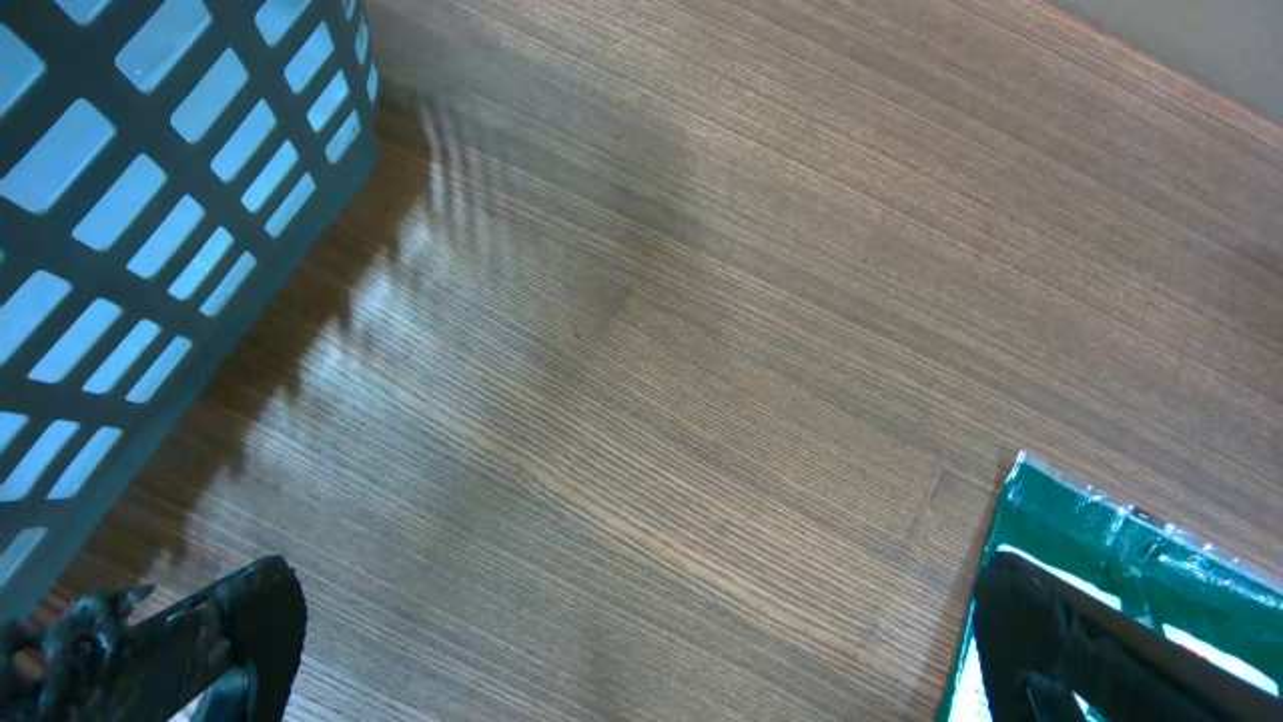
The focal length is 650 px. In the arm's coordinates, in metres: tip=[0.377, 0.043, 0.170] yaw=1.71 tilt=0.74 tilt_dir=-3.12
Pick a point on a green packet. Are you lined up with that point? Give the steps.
Green packet: pixel (1133, 560)
Going straight down, the gripper lands at: (592, 564)
Offset right in the image ≈ 0.246 m
Offset up in the image ≈ 0.002 m
Image right, in the arm's axes = (cos(yaw), sin(yaw)) = (cos(1.71), sin(1.71)) = (-0.139, 0.990)
Image up, in the arm's axes = (-sin(yaw), cos(yaw)) = (-0.990, -0.139)
Move = offset right × image right + offset up × image up = 0.246 × (-0.139, 0.990) + 0.002 × (-0.990, -0.139) = (-0.036, 0.243) m
Target = tip + move = (0.377, 0.043) + (-0.036, 0.243) = (0.341, 0.286) m
Distance to move = √((-0.036)² + 0.243²) = 0.246 m
Lined up (within 0.02 m)? 0.246 ≥ 0.02, so no
